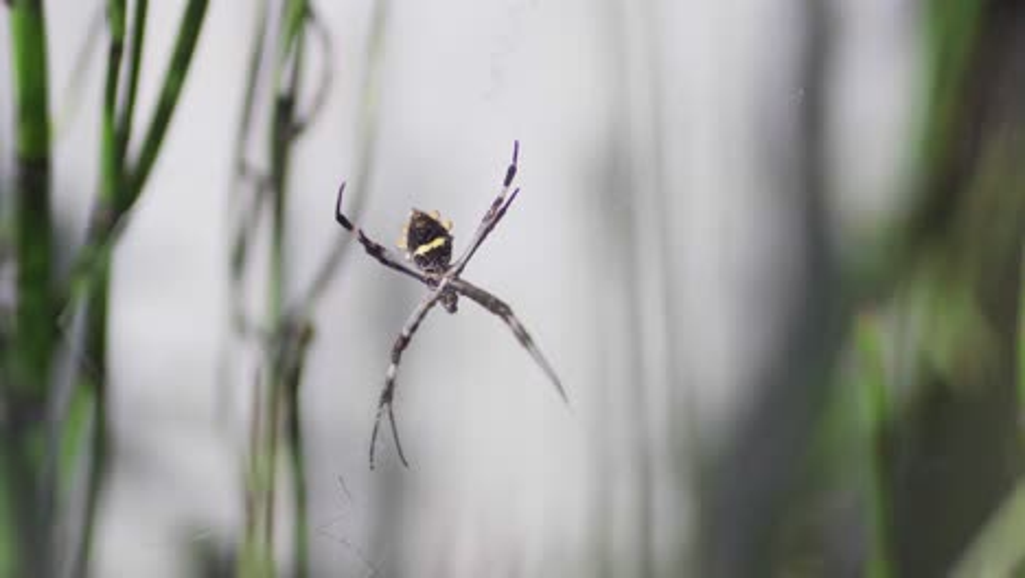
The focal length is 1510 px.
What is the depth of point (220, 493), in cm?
23.7
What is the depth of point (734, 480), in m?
0.260
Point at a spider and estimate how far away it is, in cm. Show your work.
Position in the image: (441, 285)
Endpoints: (406, 465), (515, 145)
Span in pixels = √((515 - 406)² + (465 - 145)²) = 338 px
Physical span ≈ 4.8 cm
Distance from the camera = focal length · physical span / span in pixels = 1510 · 4.8 / 338 = 21.4 cm
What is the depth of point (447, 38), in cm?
21.6
